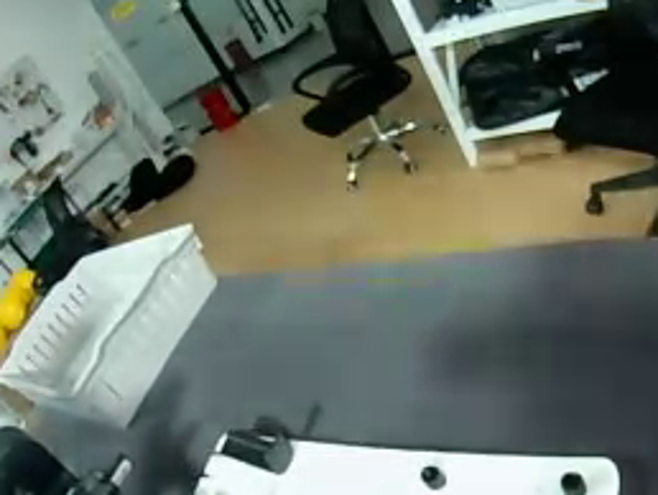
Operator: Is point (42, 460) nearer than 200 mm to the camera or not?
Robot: No
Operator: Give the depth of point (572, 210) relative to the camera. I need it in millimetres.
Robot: 1573 mm
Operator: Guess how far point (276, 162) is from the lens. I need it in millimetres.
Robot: 3316 mm
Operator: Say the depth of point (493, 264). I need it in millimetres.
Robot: 410 mm
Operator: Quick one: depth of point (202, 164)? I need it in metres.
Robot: 4.318 m
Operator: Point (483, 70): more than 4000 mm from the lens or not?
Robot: No
